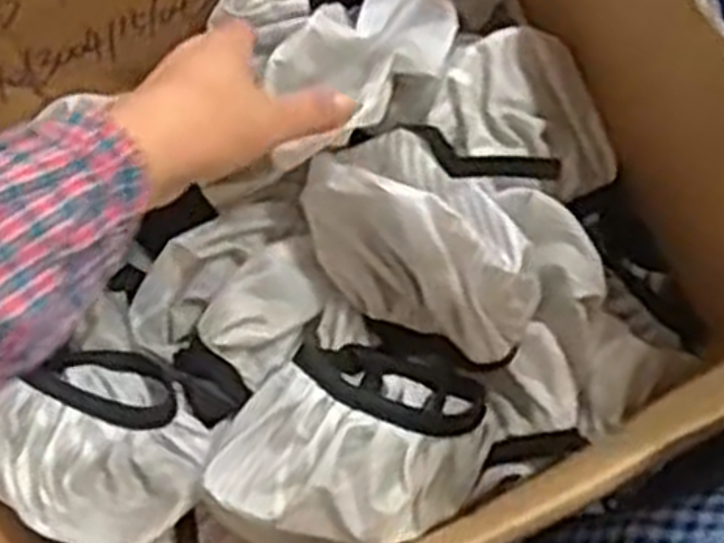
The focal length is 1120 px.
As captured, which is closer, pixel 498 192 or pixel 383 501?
pixel 383 501

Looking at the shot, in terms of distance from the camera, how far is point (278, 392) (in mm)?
551

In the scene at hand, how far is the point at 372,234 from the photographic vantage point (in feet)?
1.909

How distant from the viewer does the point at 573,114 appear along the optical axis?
0.616 metres

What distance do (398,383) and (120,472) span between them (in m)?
0.145

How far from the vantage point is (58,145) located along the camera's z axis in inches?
16.73

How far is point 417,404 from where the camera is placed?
0.577 m

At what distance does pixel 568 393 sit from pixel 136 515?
8.86 inches

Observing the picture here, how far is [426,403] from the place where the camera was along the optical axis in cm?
57.8

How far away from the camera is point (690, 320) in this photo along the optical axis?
64.0 cm

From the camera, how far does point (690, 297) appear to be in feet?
2.041

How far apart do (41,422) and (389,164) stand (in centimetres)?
22.1

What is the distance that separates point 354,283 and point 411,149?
80 millimetres

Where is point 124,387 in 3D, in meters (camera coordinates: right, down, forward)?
(-0.125, 0.061, 0.590)

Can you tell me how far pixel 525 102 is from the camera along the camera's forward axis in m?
0.595

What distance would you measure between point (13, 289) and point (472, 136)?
0.281 m

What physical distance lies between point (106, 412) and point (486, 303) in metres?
0.195

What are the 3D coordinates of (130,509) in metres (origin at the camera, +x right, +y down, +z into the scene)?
(-0.112, 0.115, 0.547)

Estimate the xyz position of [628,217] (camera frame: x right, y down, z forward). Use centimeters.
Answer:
(15.4, -3.1, 65.5)
